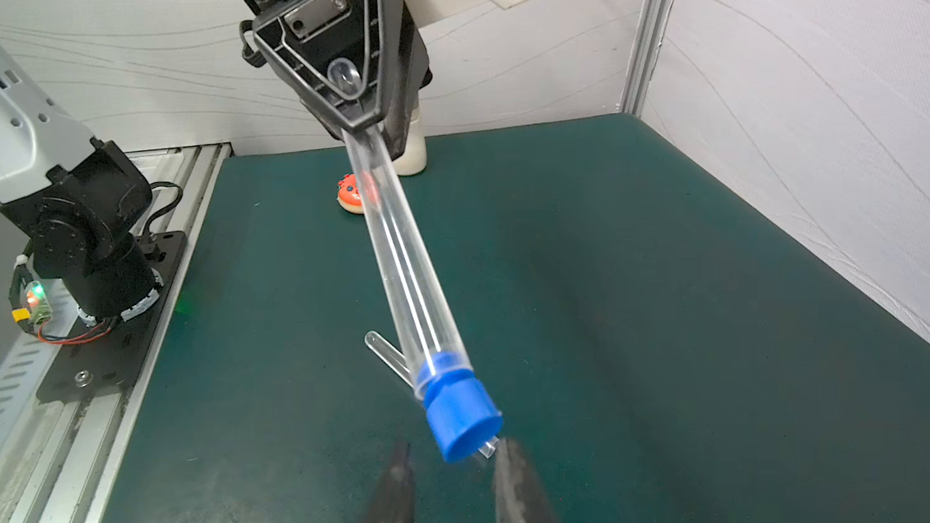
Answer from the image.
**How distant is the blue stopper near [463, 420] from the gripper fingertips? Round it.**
About 1 cm.

